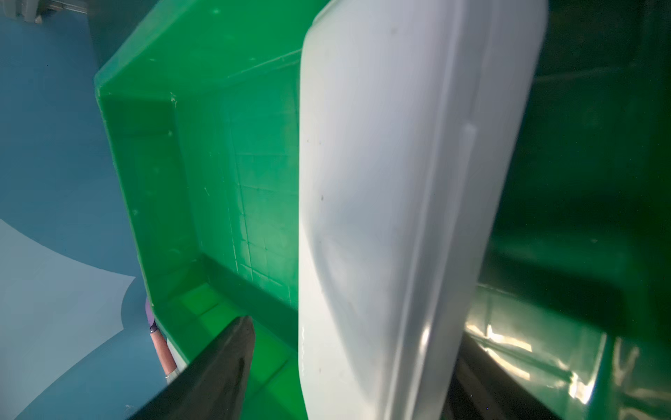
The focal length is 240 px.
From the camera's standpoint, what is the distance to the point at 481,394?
6.2 cm

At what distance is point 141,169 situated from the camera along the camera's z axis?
241mm

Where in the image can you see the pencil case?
(399,200)

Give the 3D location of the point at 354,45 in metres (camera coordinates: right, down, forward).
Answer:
(0.005, -0.038, 0.062)

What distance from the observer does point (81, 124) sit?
457mm

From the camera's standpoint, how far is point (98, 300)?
21.60 inches

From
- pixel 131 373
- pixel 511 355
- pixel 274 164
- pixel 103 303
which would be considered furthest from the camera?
pixel 131 373

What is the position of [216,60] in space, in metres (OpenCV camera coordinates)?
(-0.075, -0.083, 0.149)

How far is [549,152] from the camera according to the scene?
0.265 ft

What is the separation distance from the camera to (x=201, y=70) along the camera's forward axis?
167 millimetres

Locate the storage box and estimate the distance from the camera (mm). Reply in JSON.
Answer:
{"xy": [145, 163], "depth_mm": 243}

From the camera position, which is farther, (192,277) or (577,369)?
(192,277)

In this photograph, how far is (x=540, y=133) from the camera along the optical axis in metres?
0.081

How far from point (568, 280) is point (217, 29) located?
6.92 inches

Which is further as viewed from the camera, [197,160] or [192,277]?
[192,277]

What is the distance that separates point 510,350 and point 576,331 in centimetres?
2.5

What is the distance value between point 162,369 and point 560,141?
100.0cm

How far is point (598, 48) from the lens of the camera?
69 mm

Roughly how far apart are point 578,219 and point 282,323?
20.6 cm
